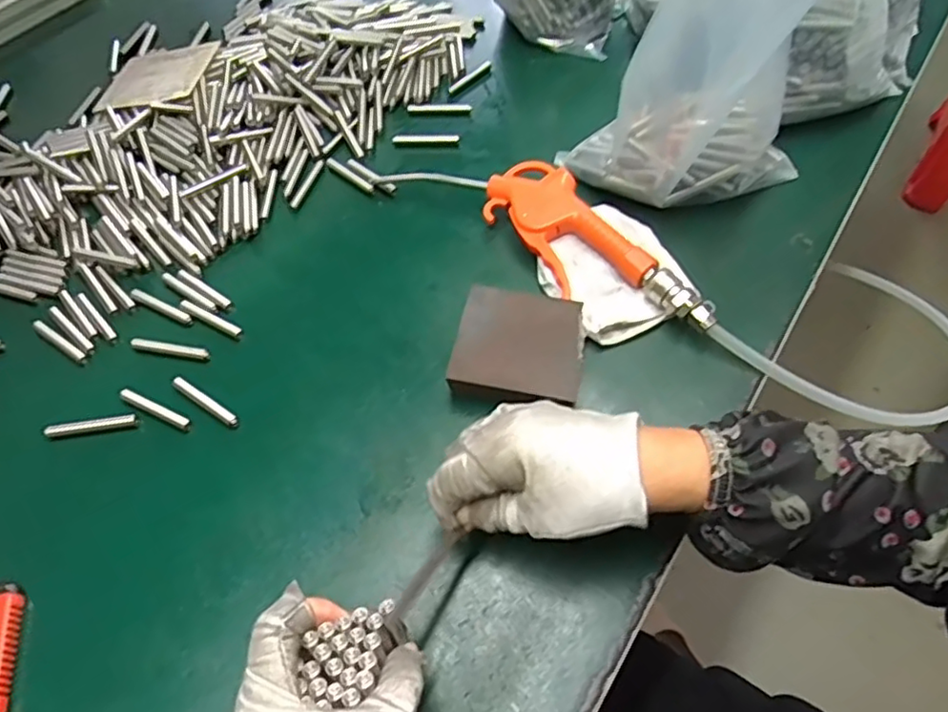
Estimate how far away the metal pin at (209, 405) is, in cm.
42.0
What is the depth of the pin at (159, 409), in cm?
41.8
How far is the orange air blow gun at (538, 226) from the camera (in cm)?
47.1
